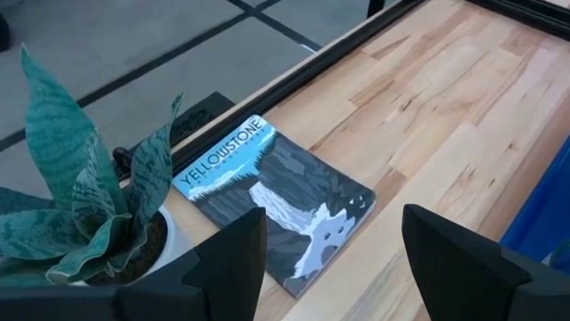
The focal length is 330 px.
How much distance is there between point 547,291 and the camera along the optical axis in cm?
5.2

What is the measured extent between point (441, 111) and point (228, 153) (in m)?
0.33

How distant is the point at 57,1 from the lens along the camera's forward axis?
247.3cm

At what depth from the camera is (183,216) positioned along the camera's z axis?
41.2 centimetres

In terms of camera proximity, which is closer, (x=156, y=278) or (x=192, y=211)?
(x=156, y=278)

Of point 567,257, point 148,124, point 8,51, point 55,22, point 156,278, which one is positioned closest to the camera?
point 156,278

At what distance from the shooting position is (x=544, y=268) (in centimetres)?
6.1

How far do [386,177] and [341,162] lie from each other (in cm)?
6.2

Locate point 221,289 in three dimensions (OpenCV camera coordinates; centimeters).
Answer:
(-1.3, 2.6, 6.7)

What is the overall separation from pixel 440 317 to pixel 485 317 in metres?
0.02

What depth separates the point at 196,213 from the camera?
414 millimetres

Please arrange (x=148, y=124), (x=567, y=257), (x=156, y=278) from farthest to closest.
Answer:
1. (x=148, y=124)
2. (x=567, y=257)
3. (x=156, y=278)

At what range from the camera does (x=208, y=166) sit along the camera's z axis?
44.7 centimetres

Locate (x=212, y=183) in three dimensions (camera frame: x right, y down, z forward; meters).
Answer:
(-0.092, 0.029, 0.433)

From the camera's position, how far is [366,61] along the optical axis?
57.7 centimetres

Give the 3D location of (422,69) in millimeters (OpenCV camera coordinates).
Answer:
(236, -156, 561)

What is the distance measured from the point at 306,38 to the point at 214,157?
6.134 ft

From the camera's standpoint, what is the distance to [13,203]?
0.26m

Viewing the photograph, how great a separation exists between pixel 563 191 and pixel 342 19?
6.906 feet

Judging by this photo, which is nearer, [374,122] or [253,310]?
[253,310]

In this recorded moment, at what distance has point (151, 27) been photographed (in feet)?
7.44

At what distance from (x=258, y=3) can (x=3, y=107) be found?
1648 millimetres

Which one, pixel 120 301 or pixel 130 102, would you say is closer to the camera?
pixel 120 301
